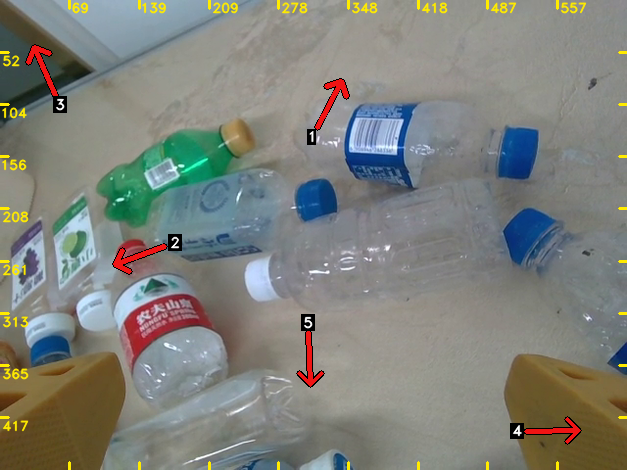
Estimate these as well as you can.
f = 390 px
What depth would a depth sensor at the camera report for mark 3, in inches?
26.7 inches

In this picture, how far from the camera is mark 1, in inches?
14.1 inches

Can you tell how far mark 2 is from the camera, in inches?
14.0 inches

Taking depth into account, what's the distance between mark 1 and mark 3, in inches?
25.1 inches

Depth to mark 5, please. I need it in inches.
10.4 inches

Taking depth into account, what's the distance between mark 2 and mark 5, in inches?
8.5 inches

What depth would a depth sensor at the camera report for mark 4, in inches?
2.7 inches

